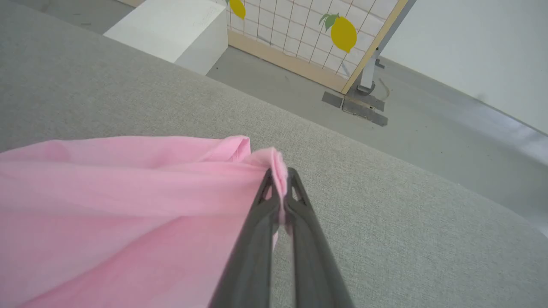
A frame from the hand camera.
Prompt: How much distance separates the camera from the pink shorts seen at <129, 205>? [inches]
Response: It's roughly 6.1 inches from the lens.

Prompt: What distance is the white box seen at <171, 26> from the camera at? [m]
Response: It's about 0.598 meters away.

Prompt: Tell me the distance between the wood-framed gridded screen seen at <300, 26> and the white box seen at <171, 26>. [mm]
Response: Just about 377 millimeters.

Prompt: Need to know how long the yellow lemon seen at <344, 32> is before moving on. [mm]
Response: 123 millimeters.

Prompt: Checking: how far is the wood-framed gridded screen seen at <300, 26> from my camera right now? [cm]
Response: 63.0 centimeters from the camera.

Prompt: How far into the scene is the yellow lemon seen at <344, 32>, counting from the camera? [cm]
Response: The depth is 59.7 centimeters.

